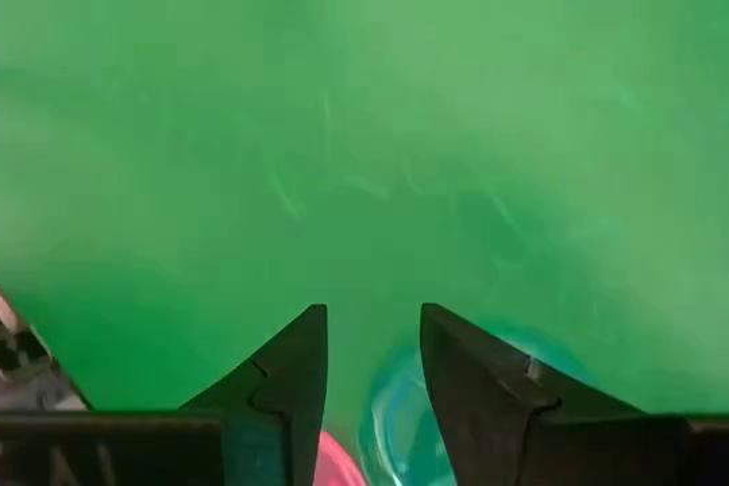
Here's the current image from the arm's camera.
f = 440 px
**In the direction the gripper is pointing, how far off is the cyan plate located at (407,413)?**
Looks like 143 mm.

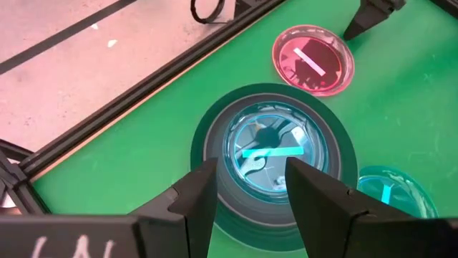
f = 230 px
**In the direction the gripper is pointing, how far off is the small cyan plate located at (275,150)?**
Looks like 218 mm.

